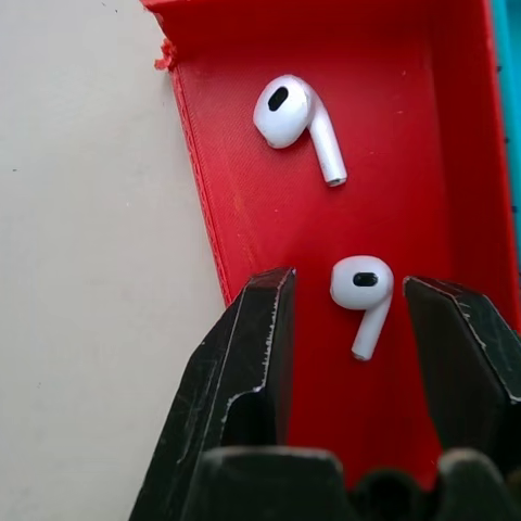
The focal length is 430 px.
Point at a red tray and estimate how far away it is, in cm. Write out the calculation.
Location: (402, 71)
Edge pixels: (214, 251), (510, 218)
Size in the image = √((510 − 214)² + (251 − 218)²) = 298 px
Physical size ≈ 7.8 cm
Depth = focal length × physical size ÷ size in the image = 430 × 7.8 ÷ 298 = 11.3 cm
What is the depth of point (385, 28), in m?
0.113
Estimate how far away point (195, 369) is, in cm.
6.5
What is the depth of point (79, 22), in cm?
11.1
